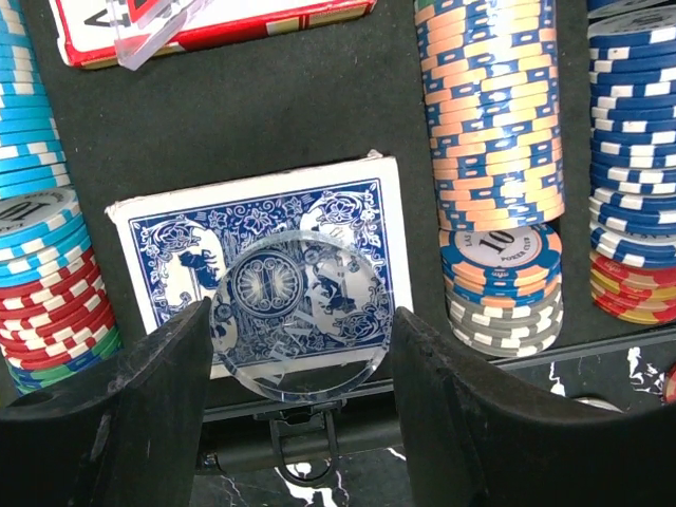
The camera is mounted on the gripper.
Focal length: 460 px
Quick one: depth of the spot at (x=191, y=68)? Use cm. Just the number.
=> 13.5
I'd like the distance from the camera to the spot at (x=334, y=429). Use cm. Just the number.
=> 20.2
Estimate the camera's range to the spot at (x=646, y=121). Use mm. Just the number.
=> 140
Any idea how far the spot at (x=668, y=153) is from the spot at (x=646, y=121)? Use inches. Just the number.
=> 0.4
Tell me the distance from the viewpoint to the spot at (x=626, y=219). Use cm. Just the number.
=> 15.2
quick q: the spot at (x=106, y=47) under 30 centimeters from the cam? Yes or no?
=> yes
